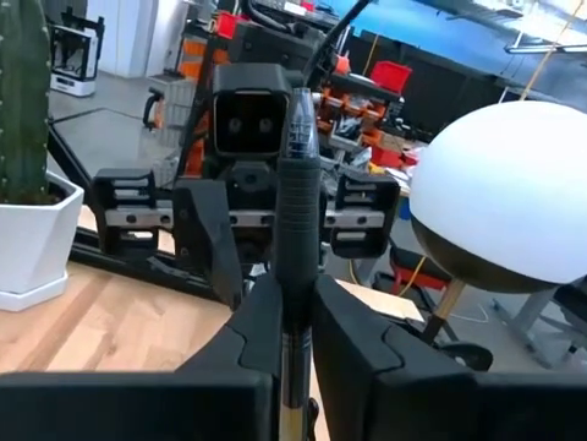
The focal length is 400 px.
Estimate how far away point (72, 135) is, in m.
3.545
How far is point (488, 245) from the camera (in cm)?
35.9
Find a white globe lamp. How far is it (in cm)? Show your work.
Location: (522, 195)
Opposite edges: (477, 111), (545, 289)
Size in the image = sqrt((545 - 477)^2 + (289 - 111)^2) = 191 px
Physical size ≈ 18.2 cm
Depth = focal length * physical size / size in the image = 400 * 18.2 / 191 = 38.1 cm
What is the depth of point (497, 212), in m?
0.355
